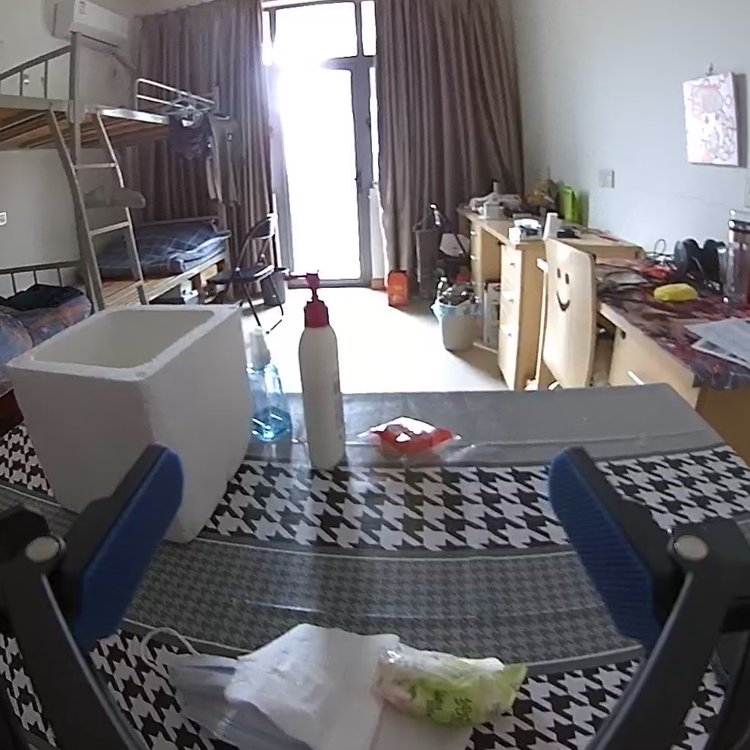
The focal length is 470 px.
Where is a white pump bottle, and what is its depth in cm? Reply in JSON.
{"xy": [323, 380], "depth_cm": 43.2}
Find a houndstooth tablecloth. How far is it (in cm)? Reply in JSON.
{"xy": [439, 507], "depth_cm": 39.4}
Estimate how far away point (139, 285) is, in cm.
211.2
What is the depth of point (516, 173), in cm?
358.6
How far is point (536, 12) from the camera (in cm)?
260.3
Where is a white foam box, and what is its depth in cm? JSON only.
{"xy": [136, 380], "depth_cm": 29.5}
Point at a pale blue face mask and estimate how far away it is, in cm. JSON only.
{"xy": [201, 676], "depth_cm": 18.7}
